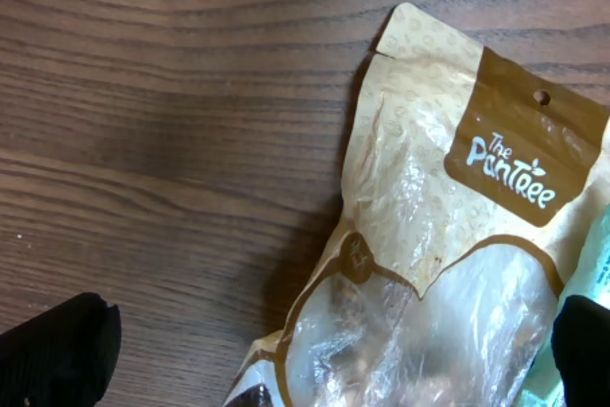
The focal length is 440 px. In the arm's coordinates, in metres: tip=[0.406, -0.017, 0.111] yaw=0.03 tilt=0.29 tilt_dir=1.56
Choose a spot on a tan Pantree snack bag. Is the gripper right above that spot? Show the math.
Tan Pantree snack bag: at (490, 159)
Spot straight below the gripper: (316, 195)
Offset right in the picture ≈ 0.072 m
Offset up in the picture ≈ 0.022 m
Picture right, in the arm's axes = (cos(yaw), sin(yaw)) = (cos(0.03), sin(0.03)) = (1.000, 0.030)
Picture up, in the arm's axes = (-sin(yaw), cos(yaw)) = (-0.030, 1.000)
Move = offset right × picture right + offset up × picture up = 0.072 × (1.000, 0.030) + 0.022 × (-0.030, 1.000) = (0.071, 0.024) m
Goal = tip + move = (0.406, -0.017) + (0.071, 0.024) = (0.477, 0.007) m
Distance to move = √(0.071² + 0.024²) = 0.075 m
Lined up (within 0.02 m)? 0.075 ≥ 0.02, so no
